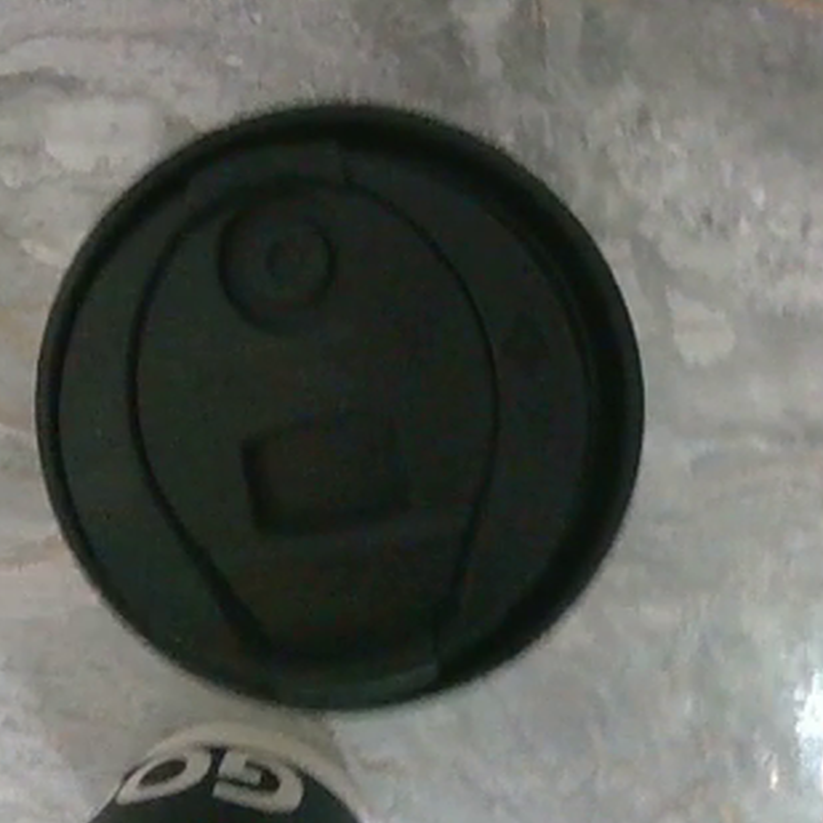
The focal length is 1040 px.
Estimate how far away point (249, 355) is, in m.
0.149
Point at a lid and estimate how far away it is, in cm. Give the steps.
Pixel: (339, 403)
Edges: (38, 406), (640, 406)
Apparent size = 640 - 38 = 602 px
Actual size: about 8.6 cm
Distance from the camera = focal length * actual size / apparent size = 1040 * 8.6 / 602 = 14.9 cm
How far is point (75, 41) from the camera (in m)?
0.204
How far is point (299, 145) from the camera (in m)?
0.143
